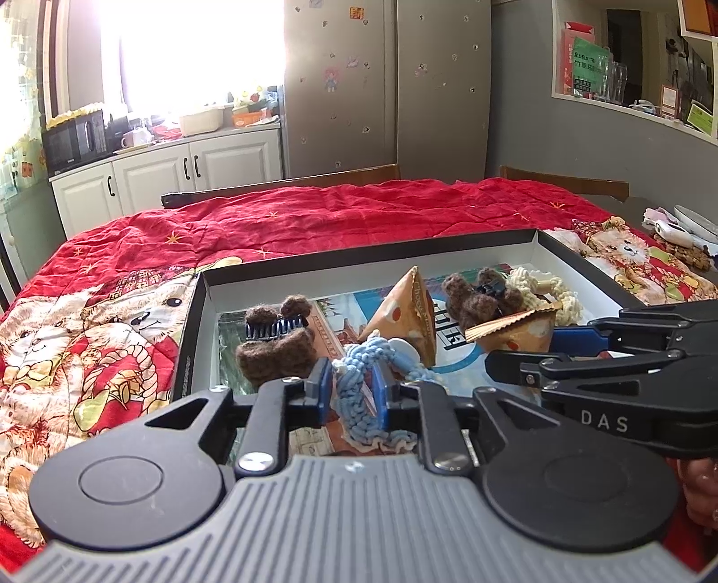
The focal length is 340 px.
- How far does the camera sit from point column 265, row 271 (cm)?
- 24.8cm, roughly.
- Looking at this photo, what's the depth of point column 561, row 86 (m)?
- Approximately 0.935m.
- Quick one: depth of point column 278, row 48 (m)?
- Roughly 1.069m from the viewpoint.
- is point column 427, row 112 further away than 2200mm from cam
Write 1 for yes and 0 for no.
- 0
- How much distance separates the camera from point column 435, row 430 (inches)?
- 2.8in from the camera.
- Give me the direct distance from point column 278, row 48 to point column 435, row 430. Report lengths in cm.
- Just about 144.0cm.
